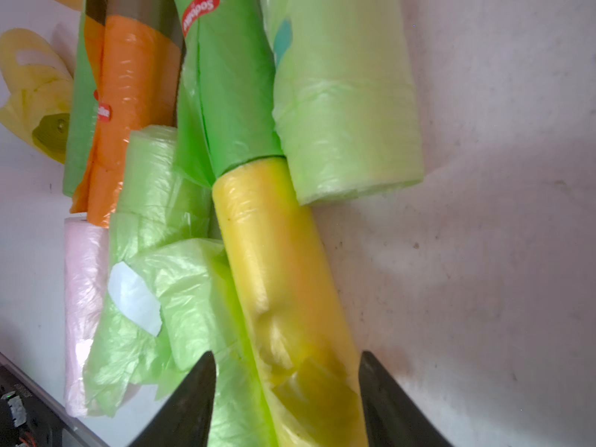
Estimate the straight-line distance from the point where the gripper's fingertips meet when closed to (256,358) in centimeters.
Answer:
2.0

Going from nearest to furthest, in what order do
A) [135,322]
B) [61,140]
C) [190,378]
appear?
[190,378]
[135,322]
[61,140]

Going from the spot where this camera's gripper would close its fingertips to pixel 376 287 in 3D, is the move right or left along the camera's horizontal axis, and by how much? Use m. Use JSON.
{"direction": "right", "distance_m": 0.042}

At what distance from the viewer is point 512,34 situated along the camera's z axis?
10.0cm

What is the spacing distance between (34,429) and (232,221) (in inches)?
16.79

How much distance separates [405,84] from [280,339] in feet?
0.342

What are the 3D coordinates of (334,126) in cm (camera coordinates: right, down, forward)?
(1.2, -3.1, 8.7)

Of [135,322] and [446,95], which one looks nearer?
[446,95]

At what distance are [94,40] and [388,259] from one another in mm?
212

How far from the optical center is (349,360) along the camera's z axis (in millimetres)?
103

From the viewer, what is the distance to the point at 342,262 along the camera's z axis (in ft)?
0.434

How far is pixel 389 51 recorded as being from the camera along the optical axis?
91mm

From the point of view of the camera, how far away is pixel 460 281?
0.110m

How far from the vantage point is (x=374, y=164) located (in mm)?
86

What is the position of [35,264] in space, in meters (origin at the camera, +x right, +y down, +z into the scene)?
(-0.331, 0.048, 0.299)

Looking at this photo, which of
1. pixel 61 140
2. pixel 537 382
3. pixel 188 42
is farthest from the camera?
pixel 61 140

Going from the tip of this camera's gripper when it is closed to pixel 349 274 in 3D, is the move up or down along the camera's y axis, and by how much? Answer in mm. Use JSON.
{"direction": "up", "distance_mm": 26}

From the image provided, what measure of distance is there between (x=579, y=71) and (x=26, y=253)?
1.681 ft

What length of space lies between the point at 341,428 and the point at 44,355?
400mm

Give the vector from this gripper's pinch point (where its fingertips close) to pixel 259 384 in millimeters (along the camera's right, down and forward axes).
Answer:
(-15, 23, 27)

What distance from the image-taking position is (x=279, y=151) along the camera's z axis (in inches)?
4.39

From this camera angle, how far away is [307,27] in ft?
0.289

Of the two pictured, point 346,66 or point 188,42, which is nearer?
point 346,66

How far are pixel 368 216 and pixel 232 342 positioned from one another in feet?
0.290

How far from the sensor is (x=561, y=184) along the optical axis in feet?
0.315

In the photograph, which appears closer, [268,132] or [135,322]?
[268,132]

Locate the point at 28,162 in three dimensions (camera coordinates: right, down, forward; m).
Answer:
(-0.342, -0.072, 0.300)
